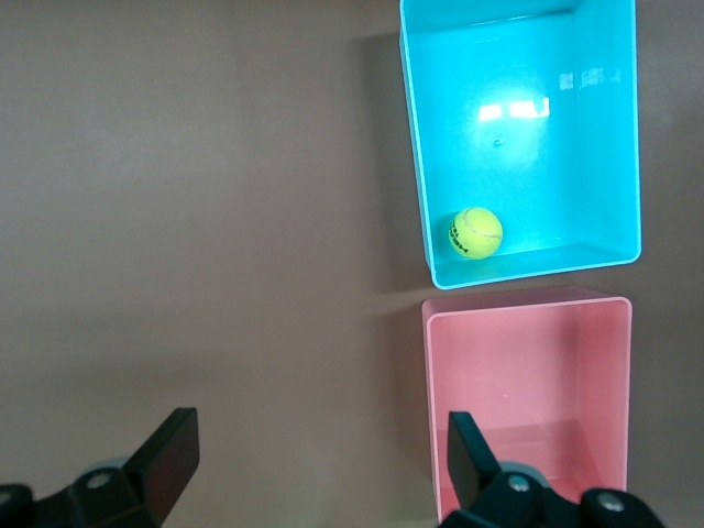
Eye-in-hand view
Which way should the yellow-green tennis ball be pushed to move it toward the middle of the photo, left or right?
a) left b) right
a)
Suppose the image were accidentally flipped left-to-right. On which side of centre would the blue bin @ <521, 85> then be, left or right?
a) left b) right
a)
